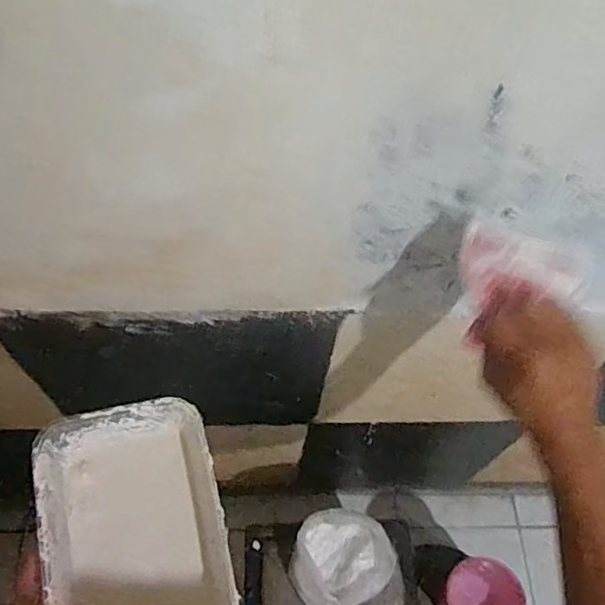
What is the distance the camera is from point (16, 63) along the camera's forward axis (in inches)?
15.16

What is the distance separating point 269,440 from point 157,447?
67.1 centimetres

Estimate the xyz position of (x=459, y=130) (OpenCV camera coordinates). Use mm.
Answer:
(116, -127, 449)

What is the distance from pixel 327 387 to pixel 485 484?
0.70 metres

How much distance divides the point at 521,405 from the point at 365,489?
1.04 m

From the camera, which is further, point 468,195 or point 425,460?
point 425,460

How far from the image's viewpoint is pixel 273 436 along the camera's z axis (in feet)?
3.59

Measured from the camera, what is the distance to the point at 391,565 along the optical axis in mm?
942

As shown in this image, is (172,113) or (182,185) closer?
(172,113)

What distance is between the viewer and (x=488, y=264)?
1.644 feet

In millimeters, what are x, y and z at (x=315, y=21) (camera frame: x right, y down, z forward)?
(8, -169, 367)

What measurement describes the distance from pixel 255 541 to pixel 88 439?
2.224 feet

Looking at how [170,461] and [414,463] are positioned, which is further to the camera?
[414,463]

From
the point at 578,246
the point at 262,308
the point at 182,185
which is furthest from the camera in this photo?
the point at 262,308

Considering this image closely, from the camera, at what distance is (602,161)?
489 millimetres

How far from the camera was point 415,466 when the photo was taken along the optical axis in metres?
1.42

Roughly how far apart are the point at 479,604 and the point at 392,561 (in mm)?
230

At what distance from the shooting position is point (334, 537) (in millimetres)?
988

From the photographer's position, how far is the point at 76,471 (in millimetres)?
432

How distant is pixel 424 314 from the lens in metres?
0.69

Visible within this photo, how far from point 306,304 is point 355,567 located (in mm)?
525

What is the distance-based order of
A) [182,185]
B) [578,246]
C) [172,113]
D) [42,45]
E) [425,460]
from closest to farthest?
[42,45]
[172,113]
[182,185]
[578,246]
[425,460]

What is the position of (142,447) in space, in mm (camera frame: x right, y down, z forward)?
(-122, 111, 445)
